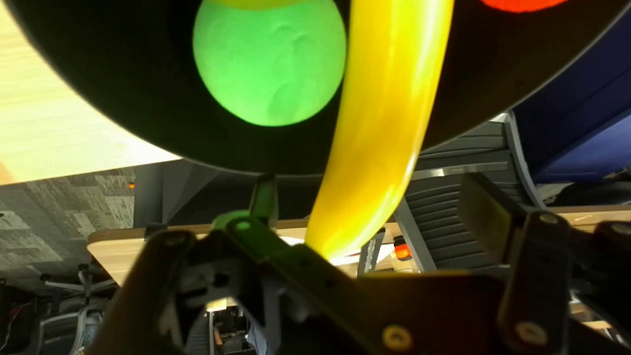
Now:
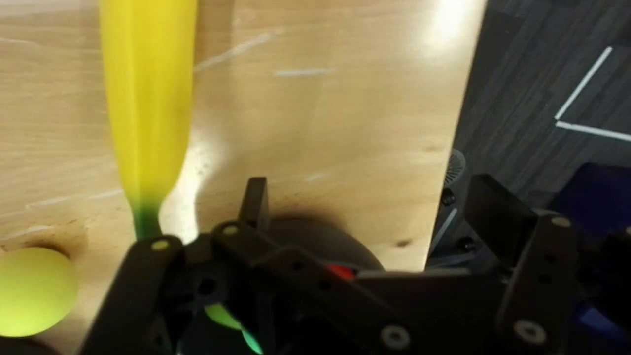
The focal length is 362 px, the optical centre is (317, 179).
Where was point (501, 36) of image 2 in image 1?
out of view
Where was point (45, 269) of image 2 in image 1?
out of view
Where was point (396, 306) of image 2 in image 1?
on the gripper
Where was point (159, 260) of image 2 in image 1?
on the gripper
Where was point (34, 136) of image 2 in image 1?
out of view
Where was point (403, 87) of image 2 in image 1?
out of view
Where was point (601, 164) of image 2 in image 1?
out of view
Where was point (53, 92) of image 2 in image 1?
out of view
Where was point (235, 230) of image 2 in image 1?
on the gripper
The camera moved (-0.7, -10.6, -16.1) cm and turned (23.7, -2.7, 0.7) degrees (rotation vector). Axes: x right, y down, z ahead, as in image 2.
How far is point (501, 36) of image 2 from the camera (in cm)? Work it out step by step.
In image 1: out of view, so can't triangulate
Estimated depth: about 111.3 cm
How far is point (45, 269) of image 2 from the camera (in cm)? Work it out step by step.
In image 1: out of view, so can't triangulate
Estimated depth: about 24.3 cm
